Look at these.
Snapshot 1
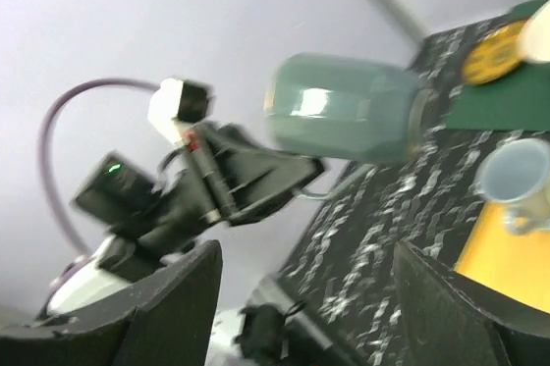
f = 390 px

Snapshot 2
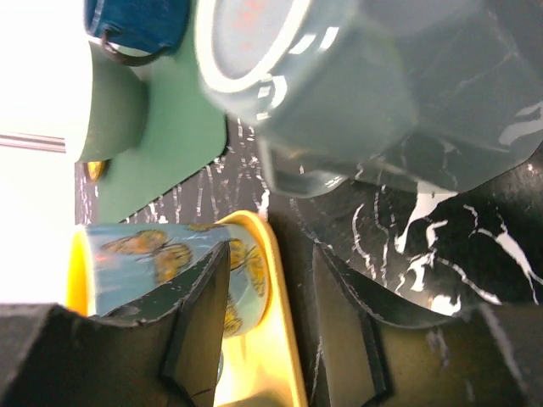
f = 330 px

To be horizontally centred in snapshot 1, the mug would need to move left.
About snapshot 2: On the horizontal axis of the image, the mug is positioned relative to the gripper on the left.
